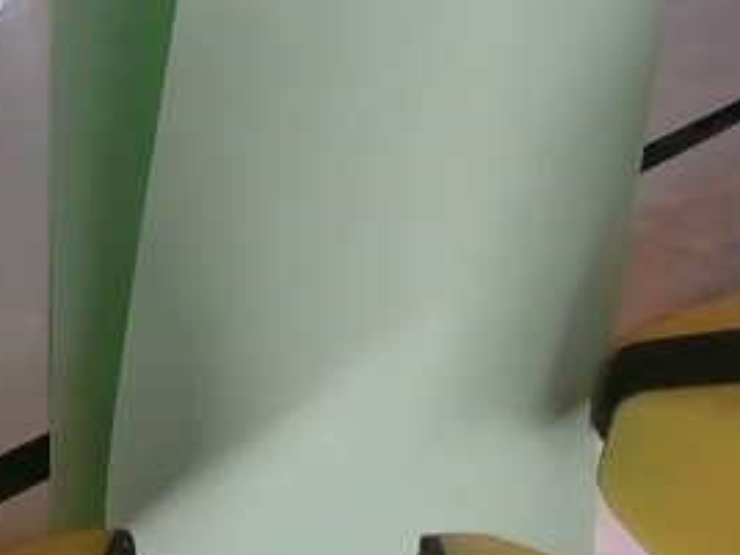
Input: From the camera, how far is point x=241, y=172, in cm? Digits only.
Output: 10.2
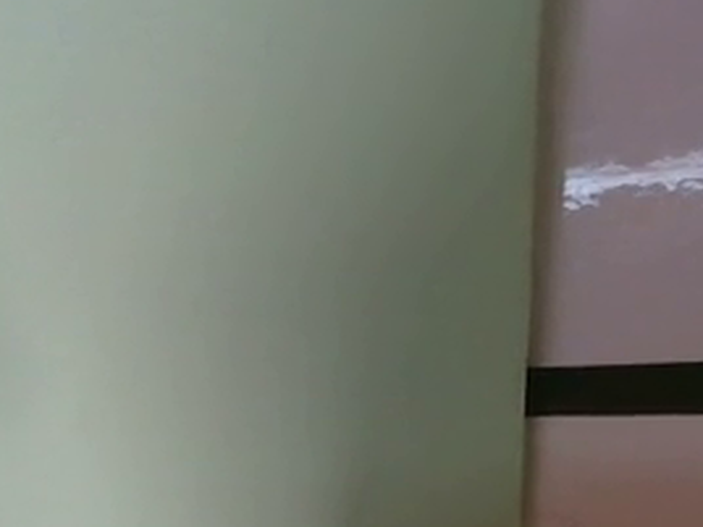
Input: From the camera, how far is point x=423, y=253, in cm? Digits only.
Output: 8.5
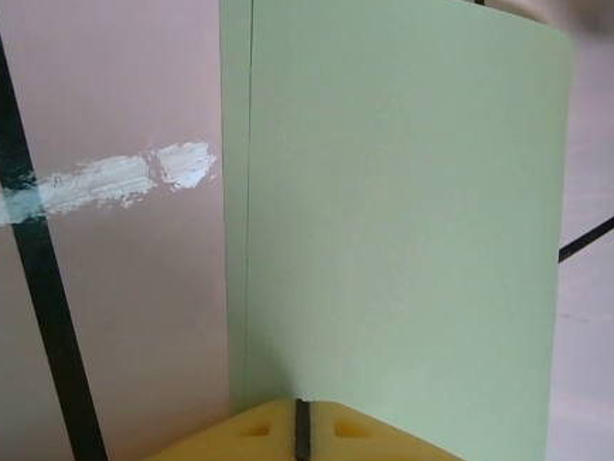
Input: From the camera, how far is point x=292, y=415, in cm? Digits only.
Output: 8.4
